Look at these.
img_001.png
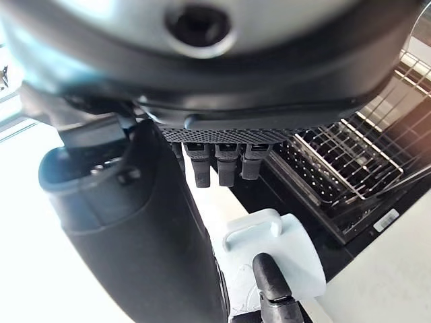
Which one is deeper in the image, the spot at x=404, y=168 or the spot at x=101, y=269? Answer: The spot at x=404, y=168.
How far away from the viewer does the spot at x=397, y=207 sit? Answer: Approximately 35.6 cm.
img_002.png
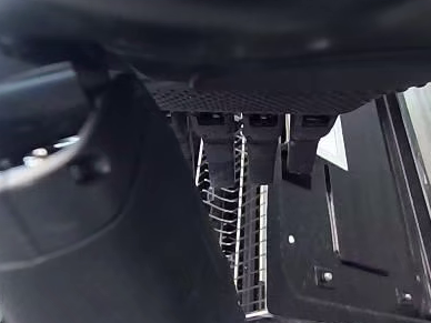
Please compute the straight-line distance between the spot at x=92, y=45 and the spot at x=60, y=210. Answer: Approximately 2.6 cm.
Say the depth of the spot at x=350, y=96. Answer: Approximately 7.4 cm.
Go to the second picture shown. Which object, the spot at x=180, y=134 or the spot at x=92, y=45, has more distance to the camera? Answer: The spot at x=180, y=134.
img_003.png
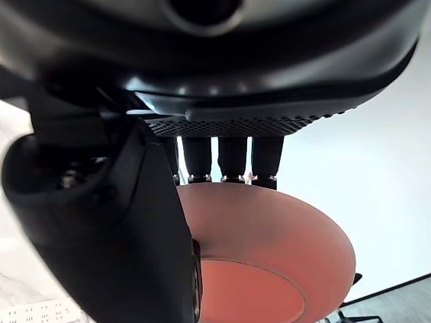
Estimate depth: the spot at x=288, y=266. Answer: Approximately 11.0 cm.
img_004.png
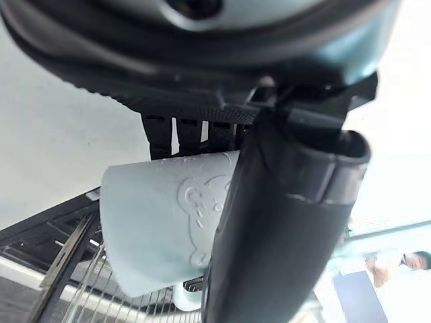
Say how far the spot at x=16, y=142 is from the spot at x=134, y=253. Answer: Approximately 26.4 cm.
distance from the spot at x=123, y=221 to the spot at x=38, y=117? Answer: Approximately 21.2 cm.
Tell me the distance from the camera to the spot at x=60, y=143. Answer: Approximately 24.2 cm.
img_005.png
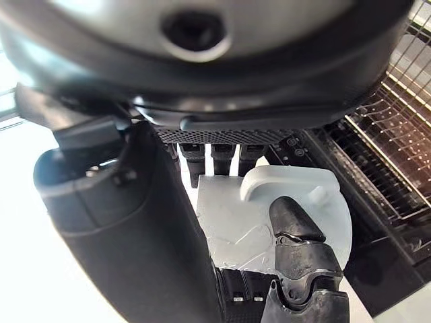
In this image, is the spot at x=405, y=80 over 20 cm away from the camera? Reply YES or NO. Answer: YES.
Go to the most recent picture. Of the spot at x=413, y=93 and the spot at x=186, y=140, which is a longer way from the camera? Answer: The spot at x=413, y=93.
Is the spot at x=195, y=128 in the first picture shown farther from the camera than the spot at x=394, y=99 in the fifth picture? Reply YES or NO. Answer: NO.
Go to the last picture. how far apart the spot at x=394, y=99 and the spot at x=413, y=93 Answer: Approximately 3.5 cm.
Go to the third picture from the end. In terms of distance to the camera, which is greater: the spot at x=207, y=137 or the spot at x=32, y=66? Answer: The spot at x=207, y=137.
